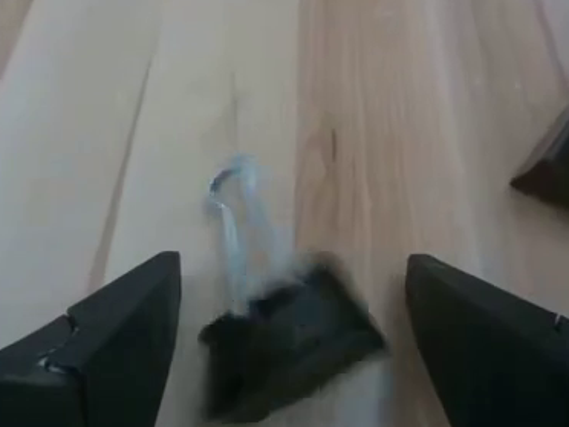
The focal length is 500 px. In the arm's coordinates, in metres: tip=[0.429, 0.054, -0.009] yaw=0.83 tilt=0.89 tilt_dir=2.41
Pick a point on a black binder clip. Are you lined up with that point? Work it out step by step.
Black binder clip: at (285, 329)
Where the gripper would land, going straight down: (294, 276)
Error right in the image ≈ -0.003 m
Error up in the image ≈ -0.014 m
Image right, in the arm's axes = (cos(yaw), sin(yaw)) = (cos(0.83), sin(0.83)) = (0.675, 0.738)
Image up, in the arm's axes = (-sin(yaw), cos(yaw)) = (-0.738, 0.675)
Move = error right * image right + error up * image up = -0.003 * (0.675, 0.738) + (-0.014) * (-0.738, 0.675) = (0.008, -0.012) m
Goal = tip + move = (0.429, 0.054) + (0.008, -0.012) = (0.437, 0.042) m
Length of the move = sqrt(0.008^2 + (-0.012)^2) = 0.014 m
Lined up (within 0.02 m)? 0.014 < 0.02, so yes
